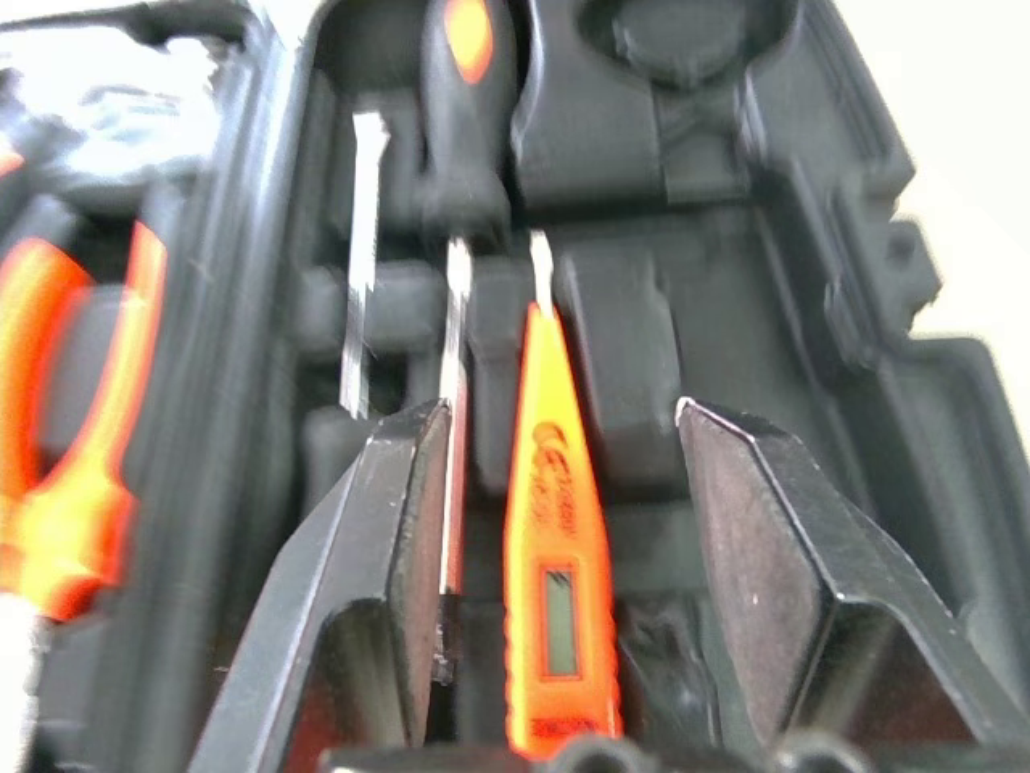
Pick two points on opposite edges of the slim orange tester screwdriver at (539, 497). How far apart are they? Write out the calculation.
True size ≈ 1.7 cm
Endpoints: (507, 498), (598, 496)
Size in the image = √((598 − 507)² + (498 − 496)²) = 91 px
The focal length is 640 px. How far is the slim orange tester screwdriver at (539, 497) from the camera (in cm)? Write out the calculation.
Depth = focal length × true size ÷ size in the image = 640 × 1.7 ÷ 91 = 12.0 cm
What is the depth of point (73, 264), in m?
0.158
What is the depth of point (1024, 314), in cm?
13.3
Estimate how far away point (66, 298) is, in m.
0.154
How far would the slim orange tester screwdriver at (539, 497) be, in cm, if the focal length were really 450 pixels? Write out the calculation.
Depth = focal length × true size ÷ size in the image = 450 × 1.7 ÷ 91 = 8.4 cm
